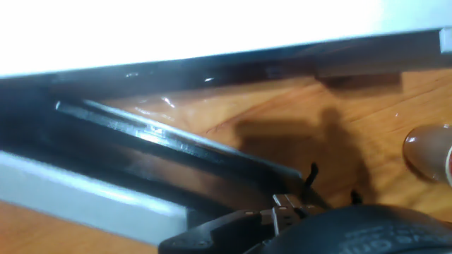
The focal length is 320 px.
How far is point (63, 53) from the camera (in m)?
0.176
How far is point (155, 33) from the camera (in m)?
0.177
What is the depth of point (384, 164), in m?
0.481
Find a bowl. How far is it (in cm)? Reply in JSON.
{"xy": [429, 152], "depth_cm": 42.3}
